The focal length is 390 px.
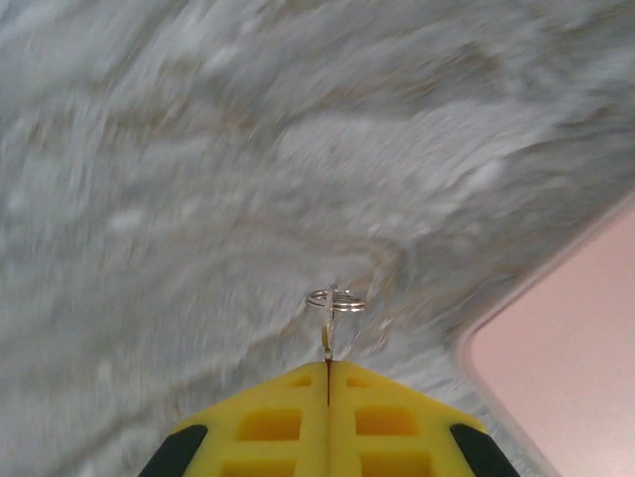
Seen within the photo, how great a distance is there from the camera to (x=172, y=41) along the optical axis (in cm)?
33.3

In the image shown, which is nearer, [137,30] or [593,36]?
[593,36]

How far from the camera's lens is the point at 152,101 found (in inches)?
12.78

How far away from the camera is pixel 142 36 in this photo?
340 mm

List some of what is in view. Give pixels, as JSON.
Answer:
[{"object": "key", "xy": [328, 336]}]

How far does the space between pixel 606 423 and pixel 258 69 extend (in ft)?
1.01

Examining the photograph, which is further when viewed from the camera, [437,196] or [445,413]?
[437,196]

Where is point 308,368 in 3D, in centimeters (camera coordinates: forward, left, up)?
(8.6, 0.3, -2.9)

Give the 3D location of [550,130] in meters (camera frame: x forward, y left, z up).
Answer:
(0.256, -0.151, 0.072)

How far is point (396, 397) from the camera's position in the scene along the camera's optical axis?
0.239 feet

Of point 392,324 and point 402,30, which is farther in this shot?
point 402,30

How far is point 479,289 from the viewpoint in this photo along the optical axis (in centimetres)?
24.6

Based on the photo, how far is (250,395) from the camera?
0.07 m

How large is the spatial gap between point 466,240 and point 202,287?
187 mm

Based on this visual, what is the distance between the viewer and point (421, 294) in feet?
0.83

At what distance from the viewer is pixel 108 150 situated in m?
0.32

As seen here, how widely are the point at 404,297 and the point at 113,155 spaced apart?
260 mm

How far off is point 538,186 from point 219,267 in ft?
0.74
